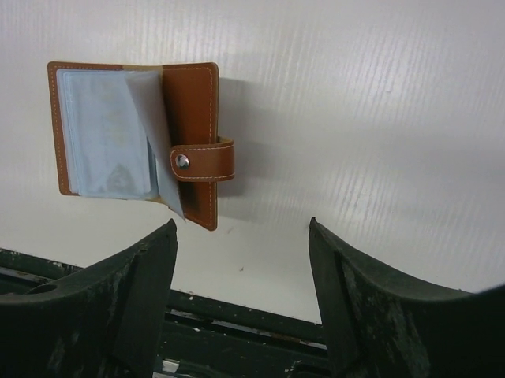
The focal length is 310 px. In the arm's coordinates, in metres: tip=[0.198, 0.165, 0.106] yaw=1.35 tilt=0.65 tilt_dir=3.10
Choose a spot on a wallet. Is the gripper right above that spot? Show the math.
Wallet: pixel (155, 133)
Spot straight below the gripper: (263, 187)
Gap right in the picture ≈ -0.056 m
Gap up in the picture ≈ 0.046 m
Picture right, in the arm's axes = (cos(yaw), sin(yaw)) = (cos(1.35), sin(1.35)) = (0.219, 0.976)
Picture up, in the arm's axes = (-sin(yaw), cos(yaw)) = (-0.976, 0.219)
Move = gap right × picture right + gap up × picture up = -0.056 × (0.219, 0.976) + 0.046 × (-0.976, 0.219) = (-0.057, -0.045) m
Goal = tip + move = (0.198, 0.165) + (-0.057, -0.045) = (0.141, 0.120) m
Distance to move = √((-0.057)² + (-0.045)²) = 0.073 m
Lined up (within 0.02 m)? 0.073 ≥ 0.02, so no
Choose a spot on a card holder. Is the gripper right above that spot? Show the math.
Card holder: pixel (200, 155)
Spot straight below the gripper: (263, 187)
Gap right in the picture ≈ -0.029 m
Gap up in the picture ≈ 0.032 m
Picture right, in the arm's axes = (cos(yaw), sin(yaw)) = (cos(1.35), sin(1.35)) = (0.219, 0.976)
Picture up, in the arm's axes = (-sin(yaw), cos(yaw)) = (-0.976, 0.219)
Move = gap right × picture right + gap up × picture up = -0.029 × (0.219, 0.976) + 0.032 × (-0.976, 0.219) = (-0.038, -0.021) m
Goal = tip + move = (0.198, 0.165) + (-0.038, -0.021) = (0.160, 0.144) m
Distance to move = √((-0.038)² + (-0.021)²) = 0.043 m
Lined up (within 0.02 m)? 0.043 ≥ 0.02, so no
